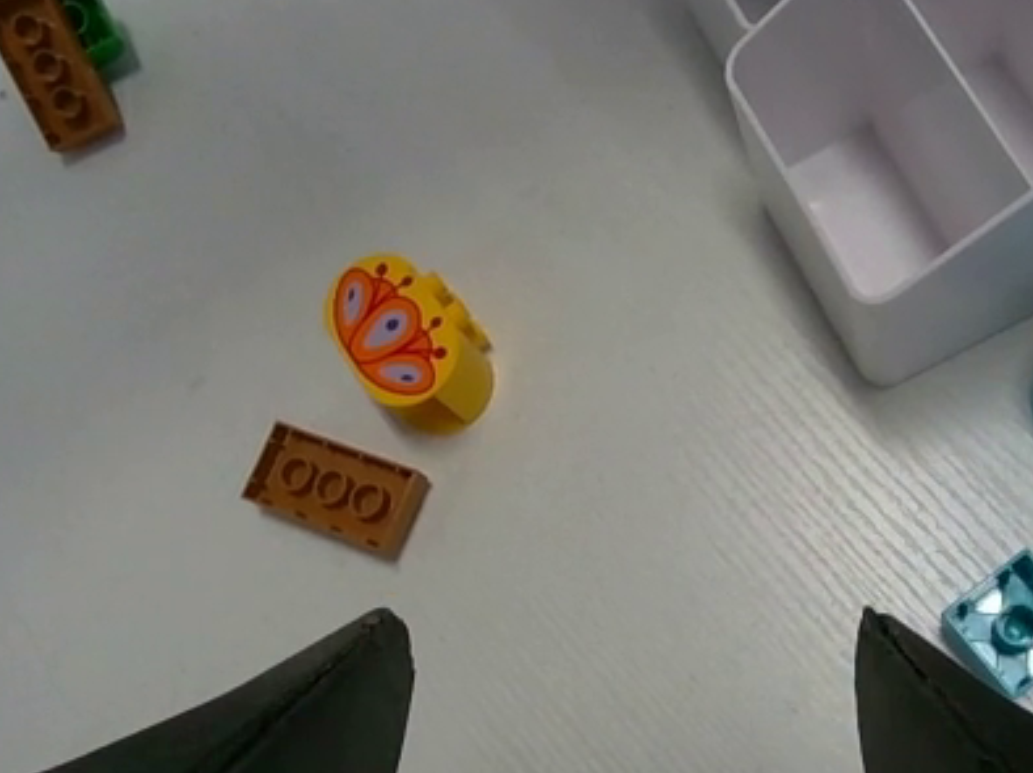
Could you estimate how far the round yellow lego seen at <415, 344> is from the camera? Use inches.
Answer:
approximately 13.8 in
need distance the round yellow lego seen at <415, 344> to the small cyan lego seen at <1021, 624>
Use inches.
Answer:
approximately 8.5 in
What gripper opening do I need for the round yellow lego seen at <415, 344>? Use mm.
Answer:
approximately 44 mm
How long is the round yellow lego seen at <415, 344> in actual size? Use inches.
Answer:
approximately 2.7 in
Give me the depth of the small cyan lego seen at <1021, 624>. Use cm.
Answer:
approximately 30.3 cm
